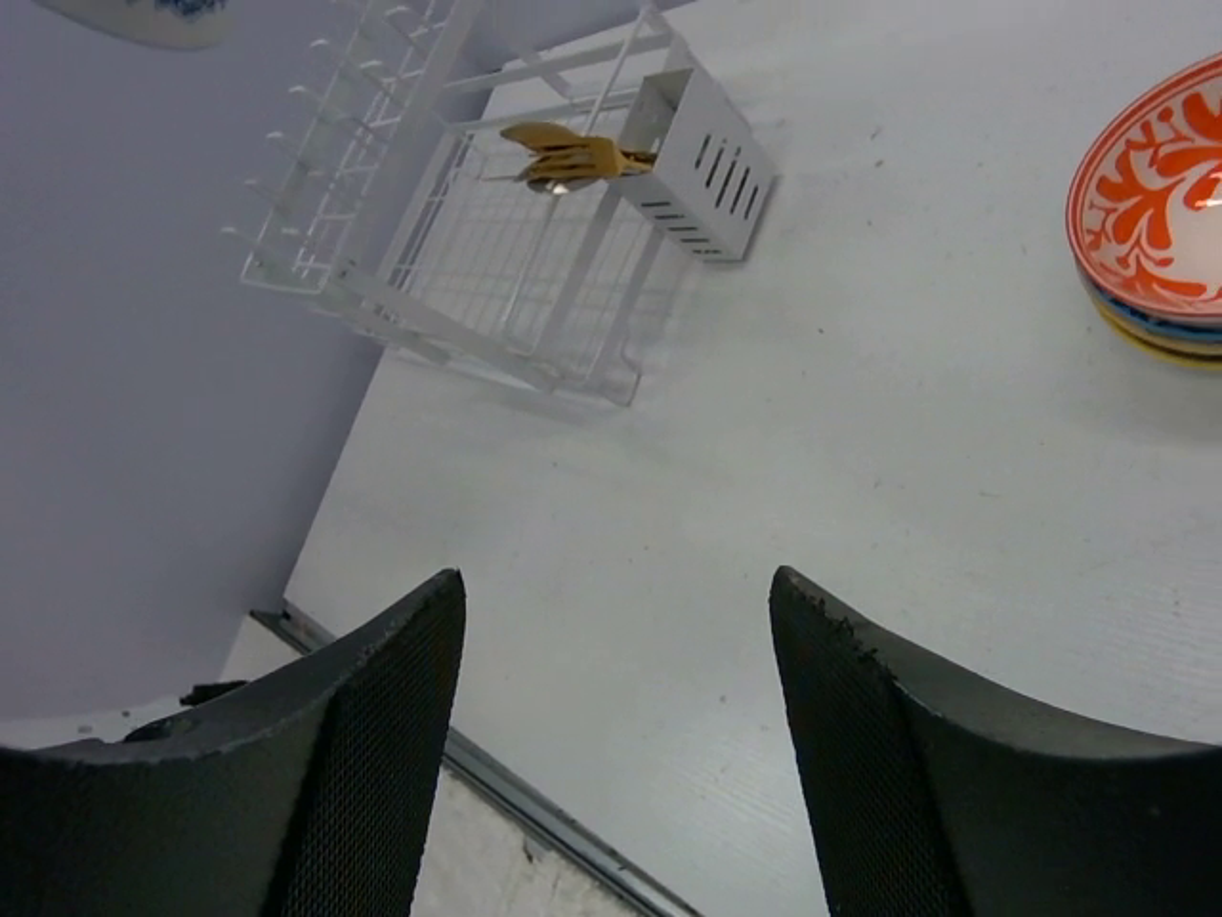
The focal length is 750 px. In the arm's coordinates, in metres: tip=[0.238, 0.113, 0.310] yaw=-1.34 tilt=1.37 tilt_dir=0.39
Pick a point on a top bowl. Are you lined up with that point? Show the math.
Top bowl: at (1142, 209)
Spot straight below the gripper: (1014, 708)
Gap right in the picture ≈ 0.110 m
Gap up in the picture ≈ 0.187 m
Picture right, in the arm's axes = (cos(yaw), sin(yaw)) = (cos(-1.34), sin(-1.34)) = (0.229, -0.973)
Picture up, in the arm's axes = (-sin(yaw), cos(yaw)) = (0.973, 0.229)
Move = gap right × picture right + gap up × picture up = 0.110 × (0.229, -0.973) + 0.187 × (0.973, 0.229) = (0.207, -0.064) m
New position = tip + move = (0.238, 0.113) + (0.207, -0.064) = (0.445, 0.049) m
Distance to move = √(0.207² + (-0.064)²) = 0.217 m
Lined up (within 0.02 m)? 0.217 ≥ 0.02, so no
